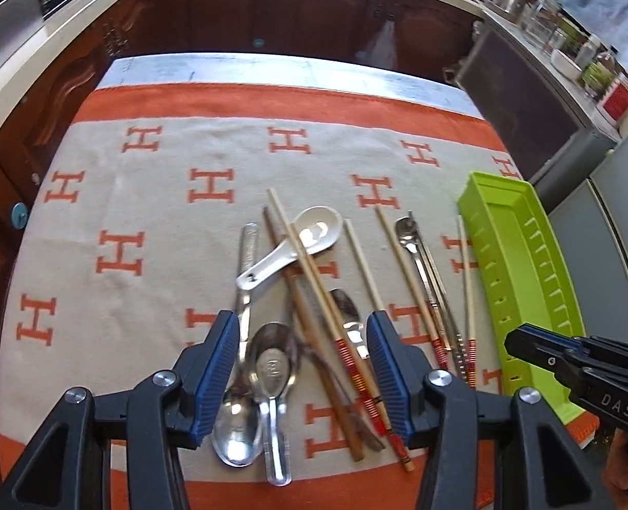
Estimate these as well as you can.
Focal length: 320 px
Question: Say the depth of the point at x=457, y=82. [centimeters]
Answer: 98.9 centimeters.

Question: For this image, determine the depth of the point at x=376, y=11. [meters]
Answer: 0.803 meters.

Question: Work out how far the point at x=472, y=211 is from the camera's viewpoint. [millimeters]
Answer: 330 millimeters.

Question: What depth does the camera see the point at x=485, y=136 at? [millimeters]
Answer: 458 millimeters.

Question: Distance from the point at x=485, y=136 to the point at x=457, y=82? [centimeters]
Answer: 74.4 centimeters.

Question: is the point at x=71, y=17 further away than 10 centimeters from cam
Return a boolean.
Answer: True

